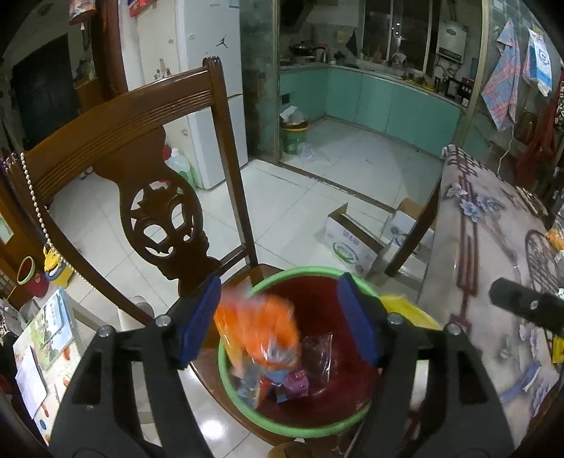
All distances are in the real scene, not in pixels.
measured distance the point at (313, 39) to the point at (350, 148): 195.6 centimeters
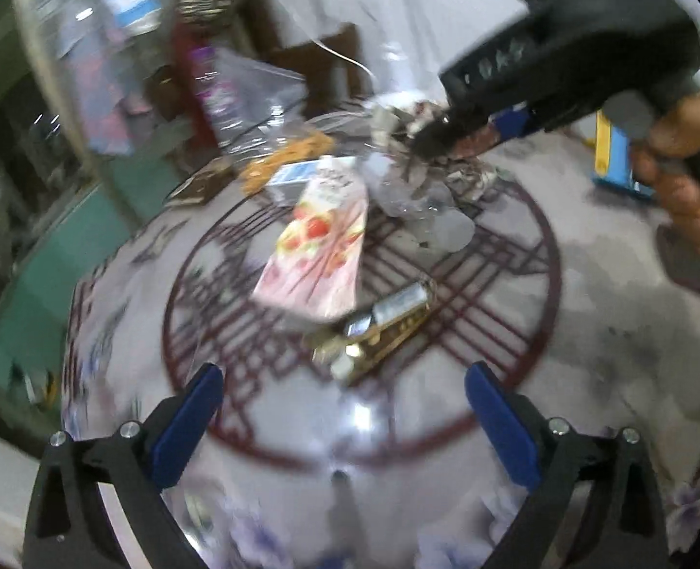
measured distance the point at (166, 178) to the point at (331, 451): 113.9 centimeters
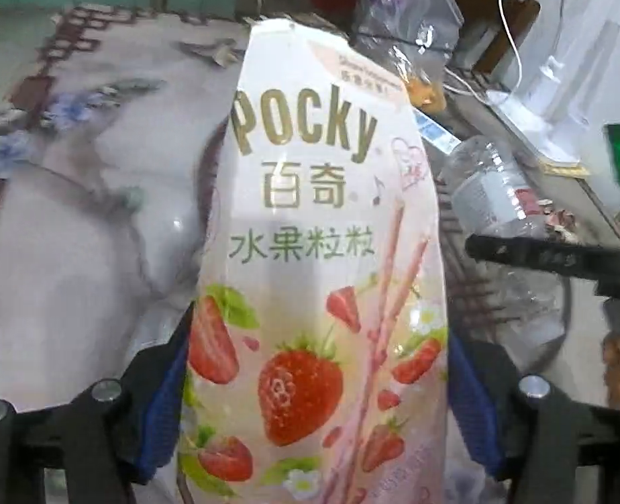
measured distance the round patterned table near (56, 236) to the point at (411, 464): 29.2 centimeters
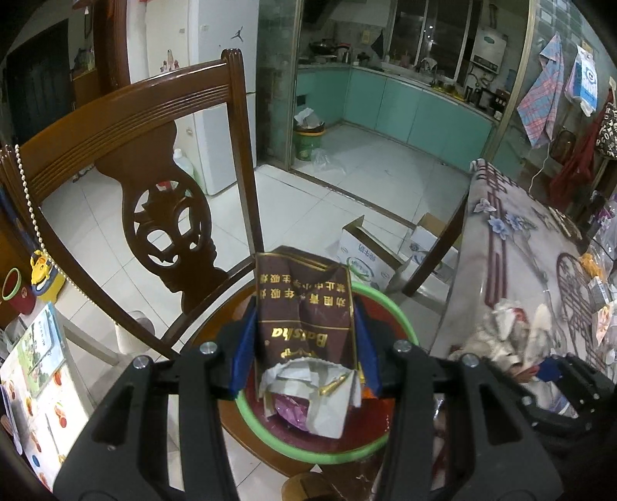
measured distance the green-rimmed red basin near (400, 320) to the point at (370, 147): 223.0 centimeters
